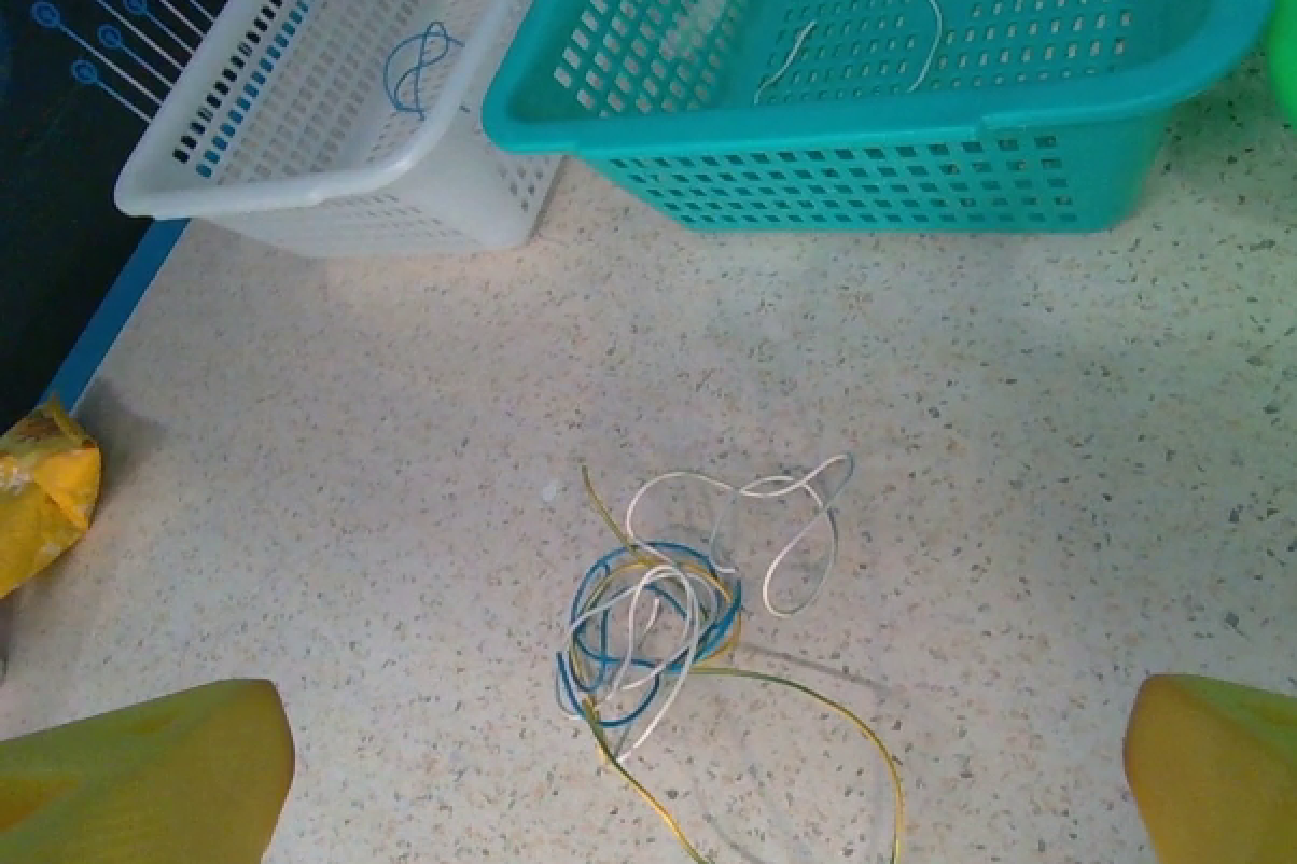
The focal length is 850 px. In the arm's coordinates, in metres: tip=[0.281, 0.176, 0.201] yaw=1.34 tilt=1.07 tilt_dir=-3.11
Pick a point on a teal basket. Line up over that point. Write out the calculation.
Teal basket: at (1099, 3)
Where the gripper would land: (988, 844)
Offset right in the picture ≈ 0.103 m
Offset up in the picture ≈ 0.308 m
Picture right, in the arm's axes = (cos(yaw), sin(yaw)) = (cos(1.34), sin(1.34)) = (0.229, 0.973)
Picture up, in the arm's axes = (-sin(yaw), cos(yaw)) = (-0.973, 0.229)
Move = offset right · picture right + offset up · picture up = 0.103 · (0.229, 0.973) + 0.308 · (-0.973, 0.229) = (-0.276, 0.171) m
New position = tip + move = (0.281, 0.176) + (-0.276, 0.171) = (0.005, 0.347) m
Distance to move = √((-0.276)² + 0.171²) = 0.325 m
Lined up already (within 0.02 m)? 0.325 ≥ 0.02, so no
